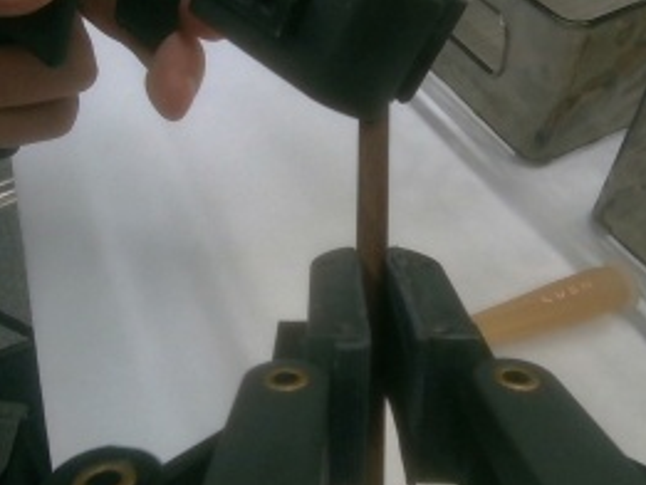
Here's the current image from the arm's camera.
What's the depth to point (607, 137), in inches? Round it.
The camera is 11 inches from point (607, 137).
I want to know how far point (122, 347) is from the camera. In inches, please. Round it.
Depth: 9 inches.
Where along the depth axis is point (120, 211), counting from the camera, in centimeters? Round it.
Estimated at 27 centimeters.
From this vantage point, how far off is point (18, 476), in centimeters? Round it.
Looks like 26 centimeters.
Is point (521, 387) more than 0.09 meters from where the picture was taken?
No
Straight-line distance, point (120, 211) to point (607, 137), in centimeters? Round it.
Around 25 centimeters, point to point.
